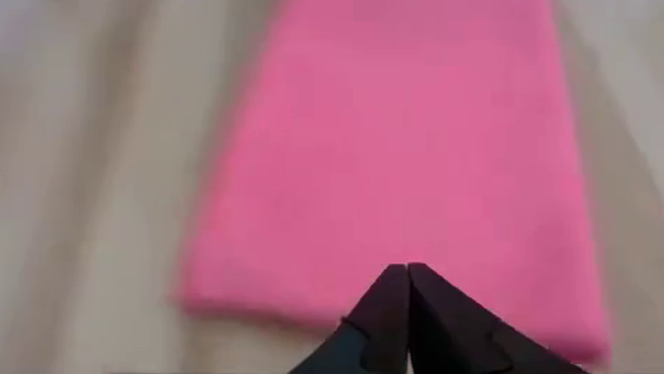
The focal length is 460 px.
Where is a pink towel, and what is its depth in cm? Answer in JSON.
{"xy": [401, 158], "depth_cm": 19.1}
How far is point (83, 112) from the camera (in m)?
0.195
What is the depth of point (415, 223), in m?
0.174
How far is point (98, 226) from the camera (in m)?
0.166
